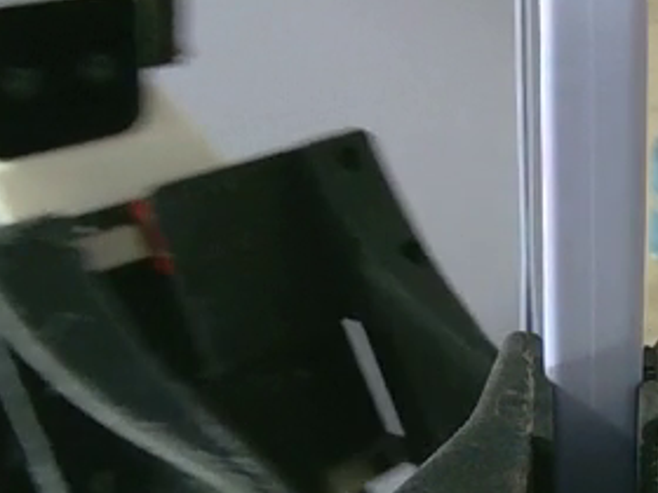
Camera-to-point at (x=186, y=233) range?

Approximately 0.267 metres.

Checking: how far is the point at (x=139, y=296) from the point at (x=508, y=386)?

Close to 0.160 metres.

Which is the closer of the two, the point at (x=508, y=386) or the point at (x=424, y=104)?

The point at (x=508, y=386) is closest.

